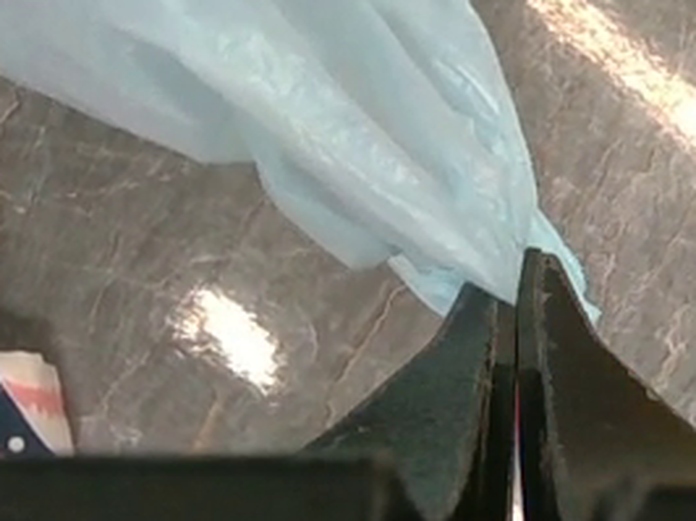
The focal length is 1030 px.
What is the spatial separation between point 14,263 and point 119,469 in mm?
300

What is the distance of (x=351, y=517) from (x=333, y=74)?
114 mm

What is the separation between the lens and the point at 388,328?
1.078ft

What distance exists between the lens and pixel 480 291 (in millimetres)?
131

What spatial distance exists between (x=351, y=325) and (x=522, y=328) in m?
0.212

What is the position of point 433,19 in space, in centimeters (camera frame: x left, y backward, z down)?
(-1.2, -14.0, -3.3)

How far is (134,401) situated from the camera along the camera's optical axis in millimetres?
330

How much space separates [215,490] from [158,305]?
0.967 feet

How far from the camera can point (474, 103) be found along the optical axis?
13.7 cm

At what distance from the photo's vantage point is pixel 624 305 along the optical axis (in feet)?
1.081

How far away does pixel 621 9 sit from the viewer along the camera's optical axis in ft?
1.039

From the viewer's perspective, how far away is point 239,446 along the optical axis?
333 mm

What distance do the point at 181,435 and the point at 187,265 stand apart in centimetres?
5.2

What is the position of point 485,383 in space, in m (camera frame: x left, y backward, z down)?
(-0.013, -0.099, 0.012)

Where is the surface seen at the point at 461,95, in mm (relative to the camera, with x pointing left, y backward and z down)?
(-15, -137, -22)

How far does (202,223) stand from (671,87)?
154mm

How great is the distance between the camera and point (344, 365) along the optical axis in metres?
0.330

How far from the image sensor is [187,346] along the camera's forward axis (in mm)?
328
